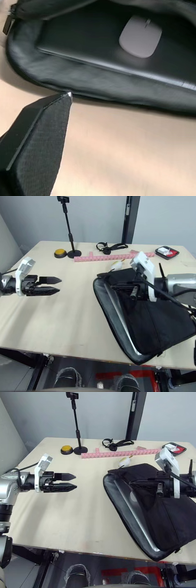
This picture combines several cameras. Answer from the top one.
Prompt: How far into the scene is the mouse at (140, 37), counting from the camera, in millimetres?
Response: 342 mm.

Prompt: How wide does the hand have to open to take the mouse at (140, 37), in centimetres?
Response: 5.5 cm.

